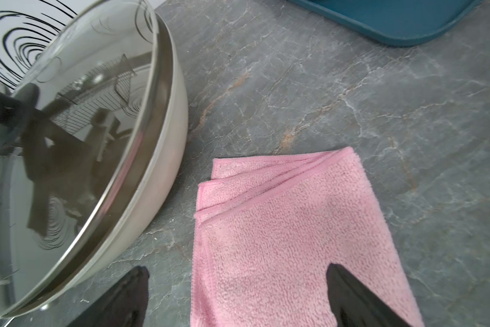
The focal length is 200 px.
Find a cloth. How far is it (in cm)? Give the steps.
Position in the image: (282, 231)
Edges: (193, 250), (392, 241)
Apparent size = sqrt((392 - 193)^2 + (250 - 241)^2) = 199 px
True size: about 16.0 cm
Depth = focal length * true size / apparent size = 200 * 16.0 / 199 = 16.1 cm
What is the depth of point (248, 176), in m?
0.189
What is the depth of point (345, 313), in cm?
8.3
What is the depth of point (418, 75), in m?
0.167
